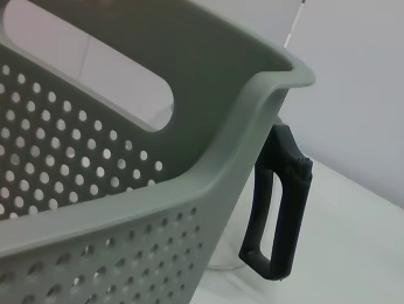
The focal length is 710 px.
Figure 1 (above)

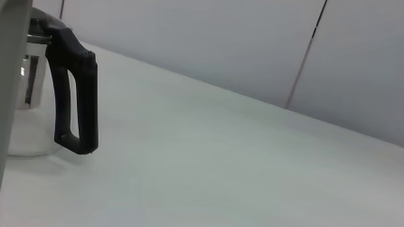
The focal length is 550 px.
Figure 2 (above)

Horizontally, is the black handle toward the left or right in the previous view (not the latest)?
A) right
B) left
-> A
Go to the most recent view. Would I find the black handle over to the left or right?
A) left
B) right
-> A
